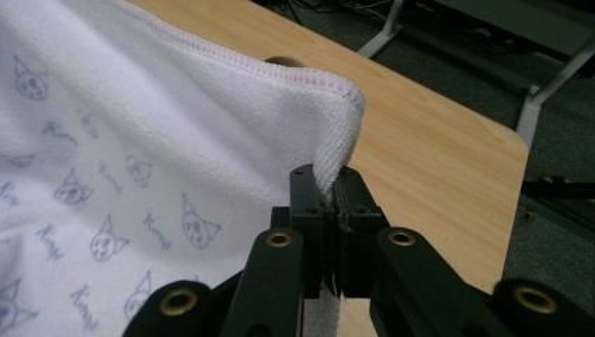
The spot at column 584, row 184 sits 1036 mm from the camera.
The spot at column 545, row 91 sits 1316 mm from the camera.
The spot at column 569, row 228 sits 1118 mm from the camera.
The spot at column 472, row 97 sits 1418 mm from the camera.
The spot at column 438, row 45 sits 1628 mm from the camera.
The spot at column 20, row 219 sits 197 mm from the camera.
